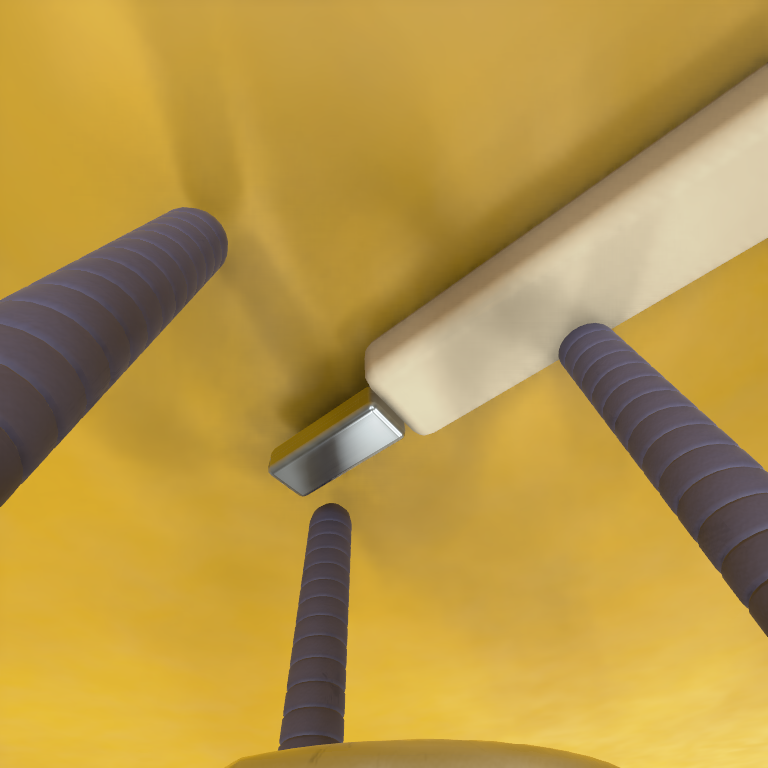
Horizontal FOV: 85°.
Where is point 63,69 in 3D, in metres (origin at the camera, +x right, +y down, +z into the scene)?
(-0.078, -0.077, 0.102)

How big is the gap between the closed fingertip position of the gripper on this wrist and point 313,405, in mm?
36

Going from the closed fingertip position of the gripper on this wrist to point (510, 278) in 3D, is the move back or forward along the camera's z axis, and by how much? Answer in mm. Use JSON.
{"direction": "back", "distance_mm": 25}

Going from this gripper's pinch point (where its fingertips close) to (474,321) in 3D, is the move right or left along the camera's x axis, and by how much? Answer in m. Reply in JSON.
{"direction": "right", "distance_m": 0.029}

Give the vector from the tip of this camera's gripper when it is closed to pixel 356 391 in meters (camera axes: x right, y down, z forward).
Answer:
(-0.008, 0.004, 0.021)

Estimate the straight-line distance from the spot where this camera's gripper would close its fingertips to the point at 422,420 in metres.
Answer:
0.021

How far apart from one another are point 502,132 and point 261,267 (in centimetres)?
8.0

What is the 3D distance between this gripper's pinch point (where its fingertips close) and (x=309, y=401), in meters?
0.035

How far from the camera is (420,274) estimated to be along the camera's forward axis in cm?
13.6

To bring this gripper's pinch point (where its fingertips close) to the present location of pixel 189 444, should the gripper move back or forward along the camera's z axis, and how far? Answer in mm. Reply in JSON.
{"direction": "forward", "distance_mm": 32}

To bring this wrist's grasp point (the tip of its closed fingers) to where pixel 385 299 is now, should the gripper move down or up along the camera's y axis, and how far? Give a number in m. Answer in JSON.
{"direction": "up", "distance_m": 0.027}

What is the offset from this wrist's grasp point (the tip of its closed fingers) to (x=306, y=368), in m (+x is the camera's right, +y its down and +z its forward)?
(-0.026, -0.004, 0.014)

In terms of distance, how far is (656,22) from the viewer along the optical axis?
0.337 feet

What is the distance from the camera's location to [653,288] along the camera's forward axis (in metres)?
0.117

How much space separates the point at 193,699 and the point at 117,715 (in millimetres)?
69

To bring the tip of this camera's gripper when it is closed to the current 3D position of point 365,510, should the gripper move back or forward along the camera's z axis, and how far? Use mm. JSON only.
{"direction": "forward", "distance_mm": 62}

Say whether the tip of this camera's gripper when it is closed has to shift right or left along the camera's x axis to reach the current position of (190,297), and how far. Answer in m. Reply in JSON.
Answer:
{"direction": "left", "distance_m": 0.037}

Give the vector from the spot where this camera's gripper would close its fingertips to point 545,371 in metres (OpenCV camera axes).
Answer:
(0.065, -0.003, 0.020)

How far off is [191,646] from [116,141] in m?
0.290

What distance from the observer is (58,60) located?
10.1cm
